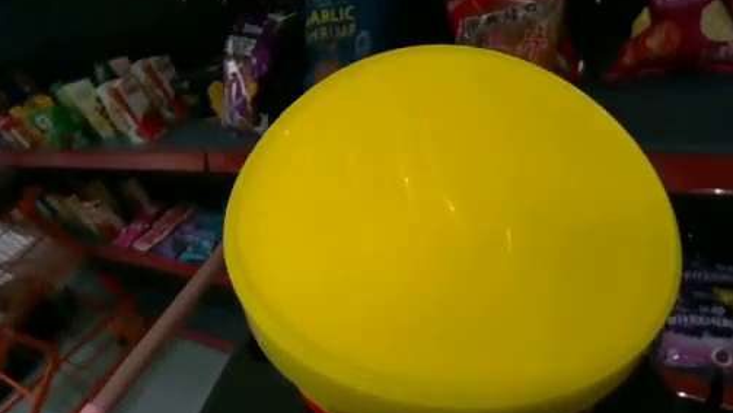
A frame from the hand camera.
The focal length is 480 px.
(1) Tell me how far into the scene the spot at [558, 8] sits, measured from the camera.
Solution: It's 62.2 cm away.
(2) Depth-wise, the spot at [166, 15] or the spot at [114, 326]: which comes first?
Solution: I'd say the spot at [166, 15].
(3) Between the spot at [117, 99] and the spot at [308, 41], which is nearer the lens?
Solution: The spot at [308, 41] is the nearer one.
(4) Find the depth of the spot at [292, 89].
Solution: I'd estimate 86.4 cm.
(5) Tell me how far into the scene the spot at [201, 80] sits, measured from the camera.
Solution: It's about 101.5 cm away.
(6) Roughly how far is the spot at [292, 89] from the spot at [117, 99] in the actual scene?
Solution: About 44.6 cm, straight-line.
